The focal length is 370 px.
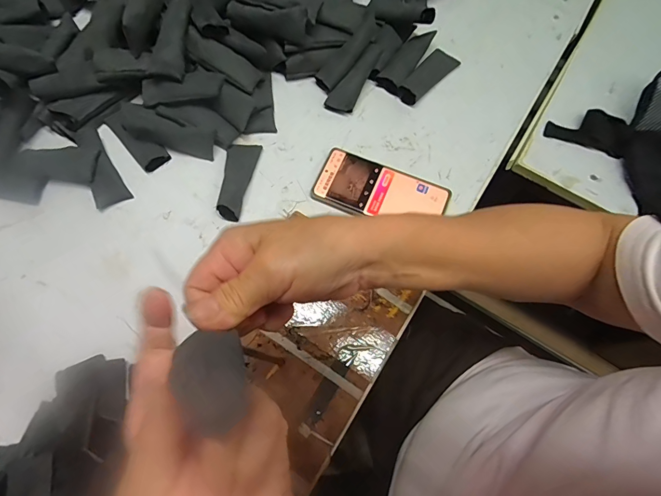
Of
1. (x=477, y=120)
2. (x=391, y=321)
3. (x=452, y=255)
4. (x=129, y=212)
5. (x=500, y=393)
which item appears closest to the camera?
(x=452, y=255)

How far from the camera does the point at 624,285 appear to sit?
0.243m

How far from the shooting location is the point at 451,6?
0.568 m

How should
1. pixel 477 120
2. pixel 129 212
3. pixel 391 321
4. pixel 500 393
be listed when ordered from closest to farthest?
pixel 500 393, pixel 391 321, pixel 129 212, pixel 477 120

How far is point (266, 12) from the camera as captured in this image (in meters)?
0.464

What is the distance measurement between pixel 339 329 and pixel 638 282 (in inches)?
10.14

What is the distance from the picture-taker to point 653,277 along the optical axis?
0.734 ft

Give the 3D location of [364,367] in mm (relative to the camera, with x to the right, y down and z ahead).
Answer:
(36, 127, 394)

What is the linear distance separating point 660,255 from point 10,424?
57.2cm

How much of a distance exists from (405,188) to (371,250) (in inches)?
10.66

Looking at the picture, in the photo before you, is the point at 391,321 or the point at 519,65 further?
the point at 519,65

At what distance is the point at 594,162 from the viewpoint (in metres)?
0.478

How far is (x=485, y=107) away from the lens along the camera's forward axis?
0.515m

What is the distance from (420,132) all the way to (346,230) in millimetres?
349

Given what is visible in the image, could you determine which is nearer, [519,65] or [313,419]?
[313,419]

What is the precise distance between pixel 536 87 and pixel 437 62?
142 millimetres

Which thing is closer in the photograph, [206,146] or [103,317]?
[103,317]

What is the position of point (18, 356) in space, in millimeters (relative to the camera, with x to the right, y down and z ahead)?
(-341, 119, 405)

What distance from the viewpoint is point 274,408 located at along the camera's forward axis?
0.183m

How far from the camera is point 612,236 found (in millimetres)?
260

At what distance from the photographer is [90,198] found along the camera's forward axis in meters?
0.459

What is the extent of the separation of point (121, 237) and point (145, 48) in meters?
0.242

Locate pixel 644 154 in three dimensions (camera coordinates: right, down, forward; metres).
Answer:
(0.378, -0.112, 0.452)
